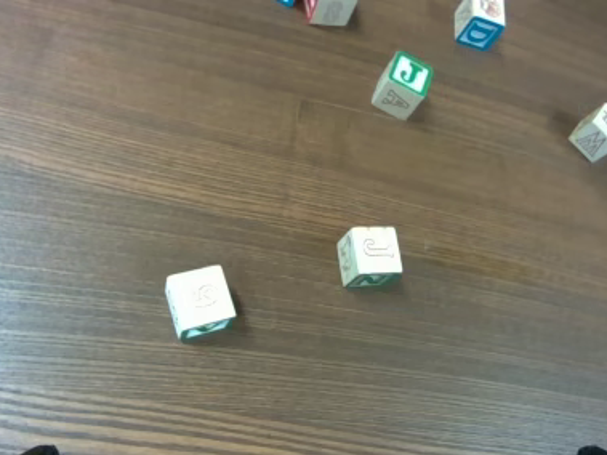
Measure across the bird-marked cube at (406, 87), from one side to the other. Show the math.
Actual span: about 3.4 cm
Opposite edges: (382, 75), (425, 97)
Span in pixels = sqrt((425 - 382)^2 + (97 - 75)^2) = 48 px
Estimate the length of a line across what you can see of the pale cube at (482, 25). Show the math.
Actual span: about 3.9 cm
Opposite edges: (455, 25), (505, 25)
Span in pixels = 505 - 455 = 50 px
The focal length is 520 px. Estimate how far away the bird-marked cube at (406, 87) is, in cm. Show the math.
Depth = focal length * actual span / span in pixels = 520 * 3.4 / 48 = 36.8 cm
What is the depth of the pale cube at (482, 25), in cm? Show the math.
Depth = focal length * actual span / span in pixels = 520 * 3.9 / 50 = 40.6 cm
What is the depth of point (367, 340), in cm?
33.0
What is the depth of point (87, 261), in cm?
29.0
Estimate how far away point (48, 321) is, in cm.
27.6
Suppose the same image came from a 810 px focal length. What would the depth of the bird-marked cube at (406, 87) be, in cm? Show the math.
Depth = focal length * actual span / span in pixels = 810 * 3.4 / 48 = 57.4 cm
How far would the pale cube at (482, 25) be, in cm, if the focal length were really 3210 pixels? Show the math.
Depth = focal length * actual span / span in pixels = 3210 * 3.9 / 50 = 250.4 cm
